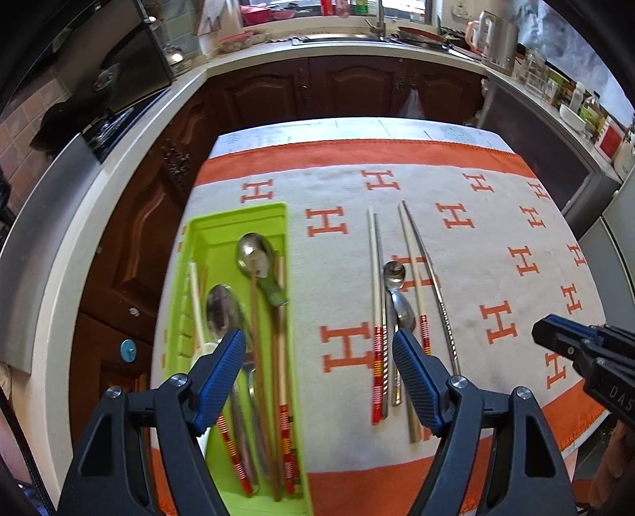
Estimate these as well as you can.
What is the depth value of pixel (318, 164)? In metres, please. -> 0.348 metres
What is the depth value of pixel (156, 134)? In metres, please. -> 0.364 metres
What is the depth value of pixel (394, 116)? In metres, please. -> 0.810 metres
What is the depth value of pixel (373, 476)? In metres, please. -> 0.154 metres
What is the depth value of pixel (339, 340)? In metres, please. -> 0.222 metres
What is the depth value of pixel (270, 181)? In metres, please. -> 0.337 metres
